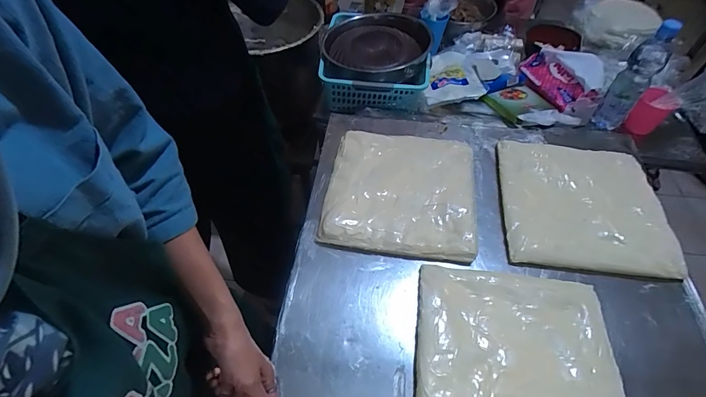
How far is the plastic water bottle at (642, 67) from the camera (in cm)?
76.1
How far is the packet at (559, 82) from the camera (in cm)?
83.1
